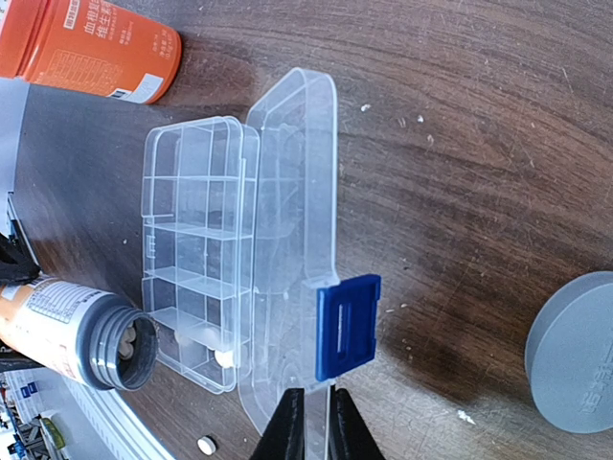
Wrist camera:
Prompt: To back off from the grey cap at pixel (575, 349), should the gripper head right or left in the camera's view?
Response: left

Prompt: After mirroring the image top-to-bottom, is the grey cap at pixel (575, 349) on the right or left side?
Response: right

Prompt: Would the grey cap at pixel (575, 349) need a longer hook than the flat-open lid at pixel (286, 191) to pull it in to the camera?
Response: no

